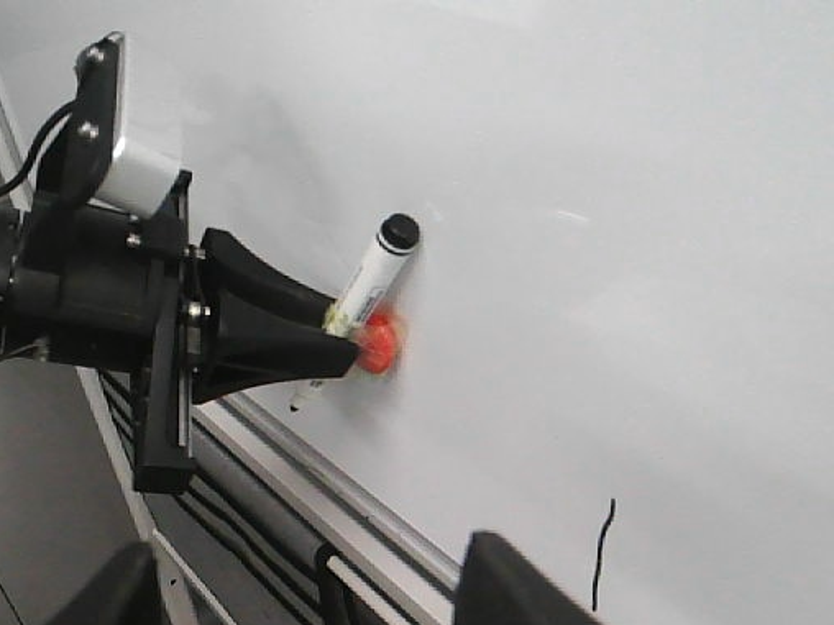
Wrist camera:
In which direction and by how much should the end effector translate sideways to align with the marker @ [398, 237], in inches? right by 1.3
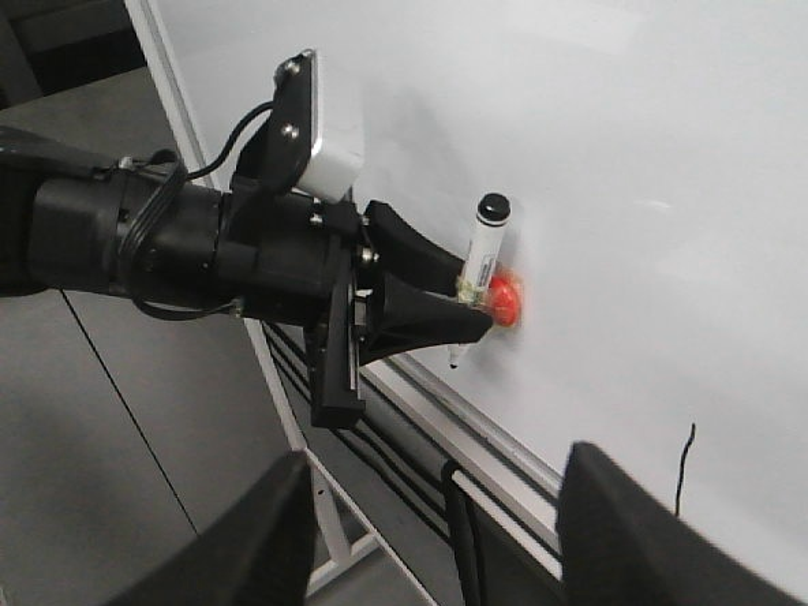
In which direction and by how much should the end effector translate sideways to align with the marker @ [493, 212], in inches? right by 1.0
